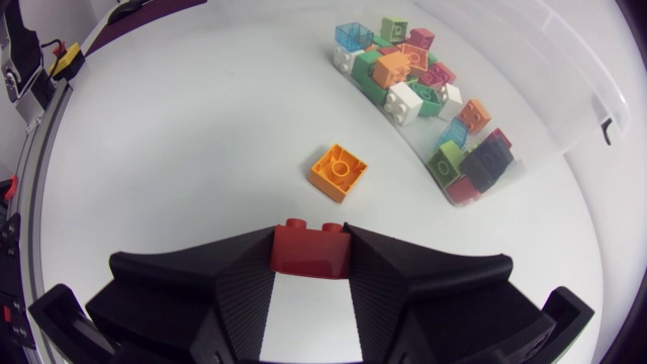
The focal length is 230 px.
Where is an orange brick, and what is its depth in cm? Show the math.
Location: (338, 170)
Endpoints: (322, 190), (349, 153)
Apparent size = √((349 - 322)² + (190 - 153)²) = 46 px
Actual size ≈ 3.5 cm
Depth = focal length · actual size / apparent size = 230 · 3.5 / 46 = 17.5 cm
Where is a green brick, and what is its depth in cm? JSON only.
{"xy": [448, 157], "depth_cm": 16.9}
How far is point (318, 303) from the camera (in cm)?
13.9
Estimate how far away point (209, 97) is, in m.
0.223
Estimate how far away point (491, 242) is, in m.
0.169
